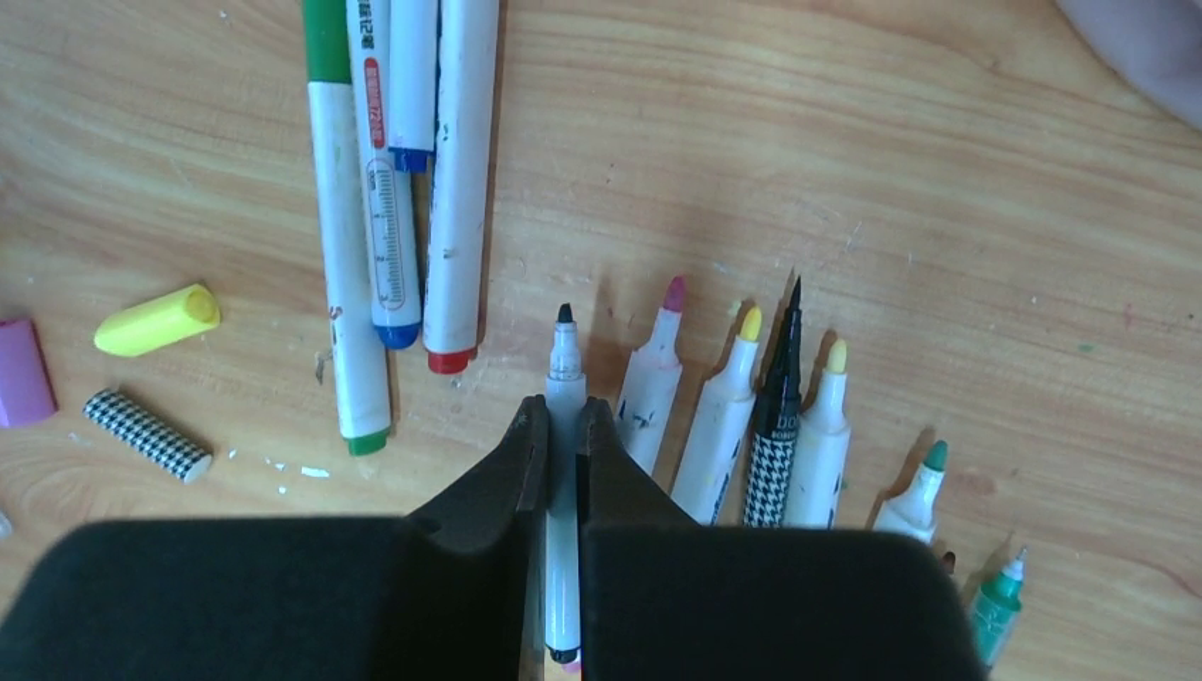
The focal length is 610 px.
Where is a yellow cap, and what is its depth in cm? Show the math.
Pixel: (177, 315)
Endpoints: (95, 345), (215, 302)
Size in pixels = √((215 - 95)² + (345 - 302)²) = 127 px
True size ≈ 3.4 cm
Depth = focal length · true size / size in pixels = 610 · 3.4 / 127 = 16.3 cm
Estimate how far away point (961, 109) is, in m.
0.127
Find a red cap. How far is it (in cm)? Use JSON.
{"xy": [448, 362], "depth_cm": 15.0}
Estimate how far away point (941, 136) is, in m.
0.129
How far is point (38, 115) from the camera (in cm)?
16.0
